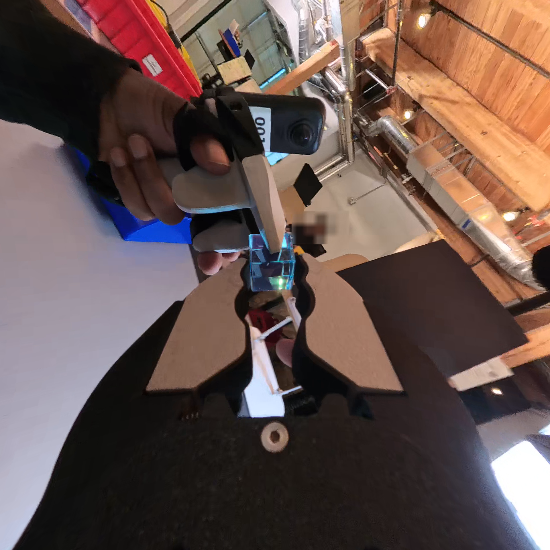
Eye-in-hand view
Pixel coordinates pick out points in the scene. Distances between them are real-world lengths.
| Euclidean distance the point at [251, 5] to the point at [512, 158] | 5.63m |
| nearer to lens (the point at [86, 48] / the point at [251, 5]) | the point at [86, 48] |
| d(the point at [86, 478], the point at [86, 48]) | 0.23m |
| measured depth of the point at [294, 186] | 2.23m |
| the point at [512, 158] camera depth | 2.47m |
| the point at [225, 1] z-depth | 3.22m |
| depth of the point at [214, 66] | 4.83m |
